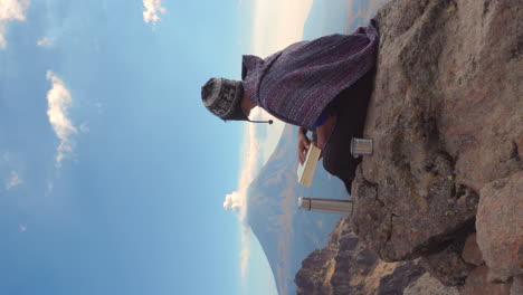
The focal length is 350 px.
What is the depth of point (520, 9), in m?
1.144
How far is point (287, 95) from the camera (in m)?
1.627
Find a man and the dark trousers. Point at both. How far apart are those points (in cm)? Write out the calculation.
Man: at (308, 92), depth ≈ 159.9 cm
Dark trousers: at (348, 129), depth ≈ 172.9 cm
Gap in the image plane ≈ 26.7 cm
Depth gap = 172.9 − 159.9 = 13.0 cm
Total distance = √(gap in the image plane² + depth gap²) = √(26.7² + 13.0²) = 29.7 cm
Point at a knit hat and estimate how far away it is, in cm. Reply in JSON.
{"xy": [224, 98], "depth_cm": 178.1}
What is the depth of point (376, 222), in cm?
178.3
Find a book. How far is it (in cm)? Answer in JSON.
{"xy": [308, 165], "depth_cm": 180.7}
